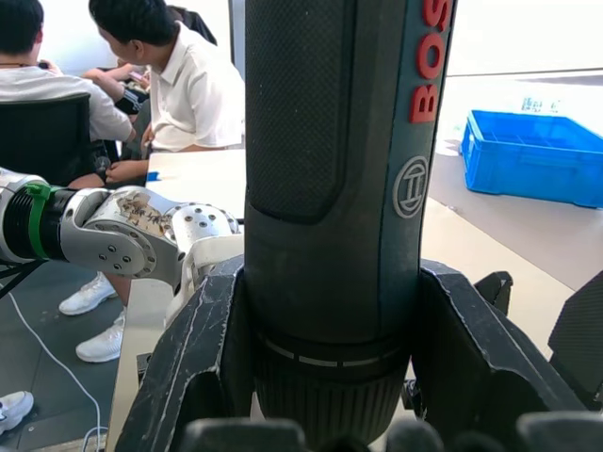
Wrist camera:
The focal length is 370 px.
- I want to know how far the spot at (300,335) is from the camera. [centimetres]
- I'd say 7 centimetres.
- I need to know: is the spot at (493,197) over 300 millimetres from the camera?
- yes
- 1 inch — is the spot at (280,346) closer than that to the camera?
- no
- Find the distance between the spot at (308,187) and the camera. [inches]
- Estimated at 2 inches.
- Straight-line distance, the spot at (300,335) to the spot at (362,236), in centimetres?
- I get 2 centimetres.
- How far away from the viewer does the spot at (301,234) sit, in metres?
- The spot at (301,234) sits about 0.06 metres away.
